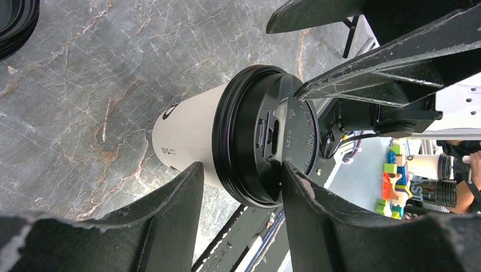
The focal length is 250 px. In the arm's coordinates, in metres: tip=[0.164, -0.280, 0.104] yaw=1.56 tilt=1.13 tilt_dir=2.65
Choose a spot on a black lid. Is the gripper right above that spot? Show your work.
Black lid: at (264, 132)
Spot straight below the gripper: (241, 167)
Error right in the image ≈ -0.007 m (measured in the arm's xy plane; from this camera angle, the point appears right of the landing spot)
Error up in the image ≈ 0.020 m
Image right, in the arm's axes = (cos(yaw), sin(yaw)) = (cos(1.56), sin(1.56)) = (0.011, 1.000)
Image up, in the arm's axes = (-sin(yaw), cos(yaw)) = (-1.000, 0.011)
Move = error right × image right + error up × image up = -0.007 × (0.011, 1.000) + 0.020 × (-1.000, 0.011) = (-0.020, -0.007) m
Target = tip + move = (0.164, -0.280) + (-0.020, -0.007) = (0.144, -0.287) m
Length of the move = √((-0.020)² + (-0.007)²) = 0.021 m
Lined up (within 0.02 m)? 0.021 ≥ 0.02, so no
